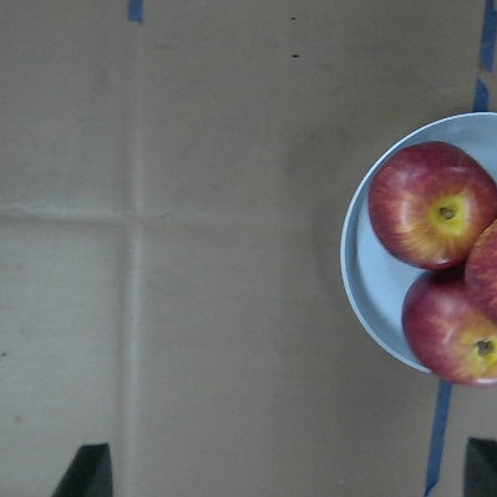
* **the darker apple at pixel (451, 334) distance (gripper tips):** 225 mm.
